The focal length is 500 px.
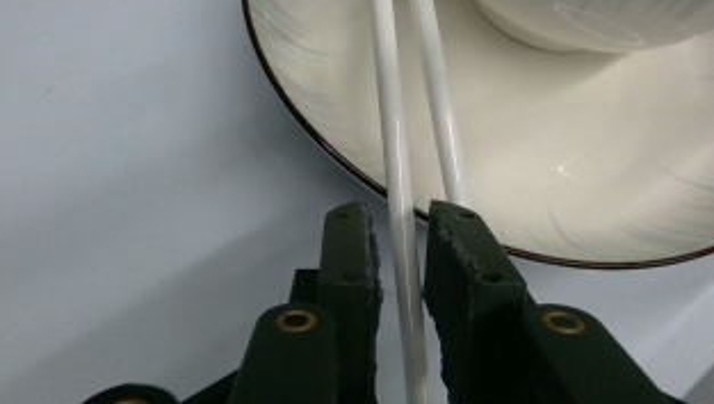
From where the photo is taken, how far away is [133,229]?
13.9 cm

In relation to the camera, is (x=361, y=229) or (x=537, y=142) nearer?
(x=361, y=229)

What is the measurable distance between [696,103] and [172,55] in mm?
178

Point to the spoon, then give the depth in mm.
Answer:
(398,167), 106 mm

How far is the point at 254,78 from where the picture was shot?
16.5 cm

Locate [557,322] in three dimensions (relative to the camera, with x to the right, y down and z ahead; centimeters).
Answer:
(2.9, 1.8, 7.2)

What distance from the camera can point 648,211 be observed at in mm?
146

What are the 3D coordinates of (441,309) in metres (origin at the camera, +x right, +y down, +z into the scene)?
(0.015, 0.019, 0.087)

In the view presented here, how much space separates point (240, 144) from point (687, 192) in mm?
137

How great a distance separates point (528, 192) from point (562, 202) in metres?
0.010

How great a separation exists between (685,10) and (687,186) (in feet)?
0.184

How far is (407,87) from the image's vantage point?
16.1cm

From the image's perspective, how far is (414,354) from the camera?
93 millimetres

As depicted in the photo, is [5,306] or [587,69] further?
[587,69]

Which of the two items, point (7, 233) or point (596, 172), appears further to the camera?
point (596, 172)

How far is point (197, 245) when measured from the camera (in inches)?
5.48

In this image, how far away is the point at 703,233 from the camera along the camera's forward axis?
0.419 feet

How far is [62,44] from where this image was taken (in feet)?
0.533
